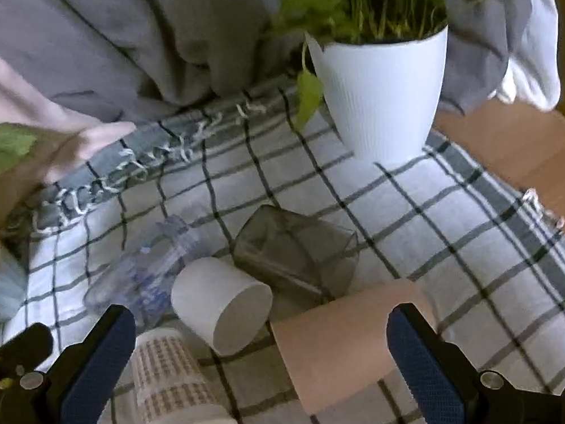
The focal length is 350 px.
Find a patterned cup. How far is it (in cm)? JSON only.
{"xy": [177, 390], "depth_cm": 21.8}
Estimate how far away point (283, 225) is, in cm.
29.0
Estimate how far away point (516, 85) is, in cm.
35.8
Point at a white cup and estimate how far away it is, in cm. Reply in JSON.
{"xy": [222, 305], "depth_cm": 24.5}
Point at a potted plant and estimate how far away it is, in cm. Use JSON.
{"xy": [380, 90], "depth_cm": 27.7}
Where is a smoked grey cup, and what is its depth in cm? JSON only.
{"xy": [295, 260], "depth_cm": 27.0}
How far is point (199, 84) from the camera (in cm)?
44.8
